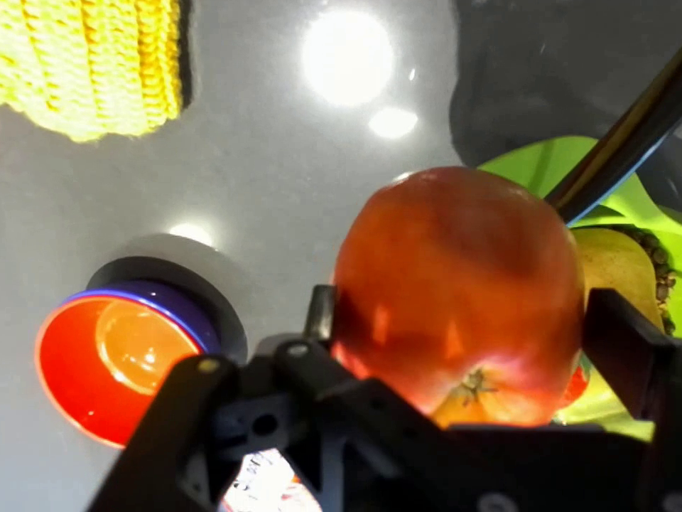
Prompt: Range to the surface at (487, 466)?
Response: 2.9 inches

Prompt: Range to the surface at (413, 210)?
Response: 5.7 inches

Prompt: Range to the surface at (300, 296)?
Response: 15.7 inches

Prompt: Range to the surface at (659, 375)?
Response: 4.8 inches

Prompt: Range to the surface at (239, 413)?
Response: 4.3 inches

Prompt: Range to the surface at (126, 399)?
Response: 17.5 inches

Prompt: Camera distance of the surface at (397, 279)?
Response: 5.4 inches

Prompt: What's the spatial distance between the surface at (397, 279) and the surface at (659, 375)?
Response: 2.7 inches

